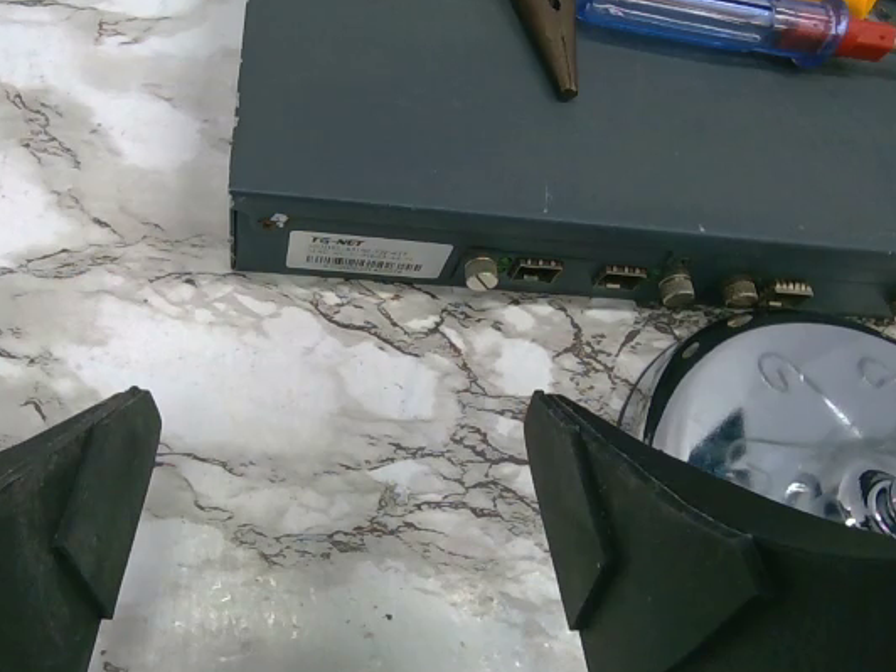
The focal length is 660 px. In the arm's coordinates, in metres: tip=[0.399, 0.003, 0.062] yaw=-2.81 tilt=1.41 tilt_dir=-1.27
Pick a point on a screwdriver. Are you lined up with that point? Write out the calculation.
Screwdriver: pixel (718, 10)
Where the gripper would land, going straight down: (317, 474)
Gap right in the image ≈ 0.127 m
Gap up in the image ≈ 0.151 m
Image right, in the arm's axes = (cos(yaw), sin(yaw)) = (cos(-2.81), sin(-2.81)) = (-0.946, -0.326)
Image up, in the arm's axes = (-sin(yaw), cos(yaw)) = (0.326, -0.946)
Move = gap right × image right + gap up × image up = 0.127 × (-0.946, -0.326) + 0.151 × (0.326, -0.946) = (-0.071, -0.184) m
Goal = tip + move = (0.399, 0.003) + (-0.071, -0.184) = (0.328, -0.181) m
Length of the move = √((-0.071)² + (-0.184)²) = 0.197 m
Lined up (within 0.02 m)? 0.197 ≥ 0.02, so no
